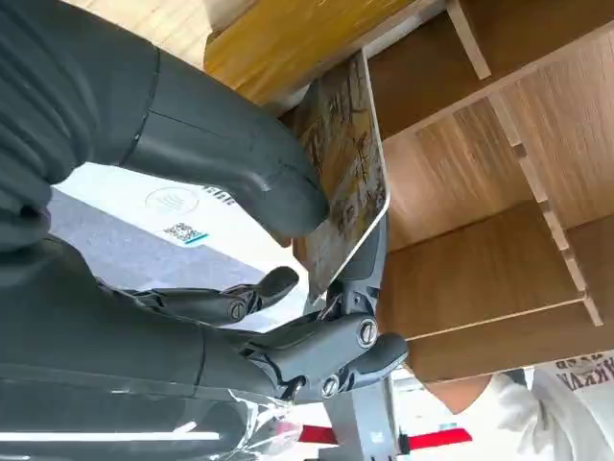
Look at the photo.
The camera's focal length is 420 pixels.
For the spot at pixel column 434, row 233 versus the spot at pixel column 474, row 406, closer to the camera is the spot at pixel column 434, row 233.
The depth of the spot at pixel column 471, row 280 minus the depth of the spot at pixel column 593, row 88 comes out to 41 mm.
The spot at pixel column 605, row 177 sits 186 mm from the camera.
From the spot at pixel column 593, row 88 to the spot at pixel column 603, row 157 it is 36 mm.
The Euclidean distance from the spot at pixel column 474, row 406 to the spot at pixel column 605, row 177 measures 584 mm.
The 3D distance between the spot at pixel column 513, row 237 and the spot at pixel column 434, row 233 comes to 42 mm.
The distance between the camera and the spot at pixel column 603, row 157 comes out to 179 mm.
